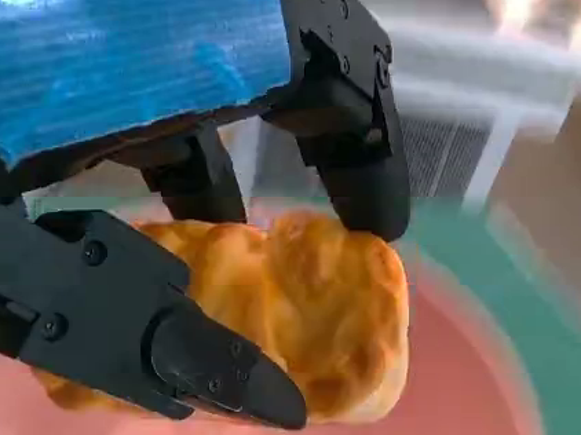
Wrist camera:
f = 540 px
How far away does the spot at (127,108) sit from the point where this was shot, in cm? 6.2
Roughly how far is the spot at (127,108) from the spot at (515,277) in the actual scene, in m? 0.422
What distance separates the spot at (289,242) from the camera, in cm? 13.9
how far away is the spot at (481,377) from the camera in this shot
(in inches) 8.0
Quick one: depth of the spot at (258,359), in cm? 10.7
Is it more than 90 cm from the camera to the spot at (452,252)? no
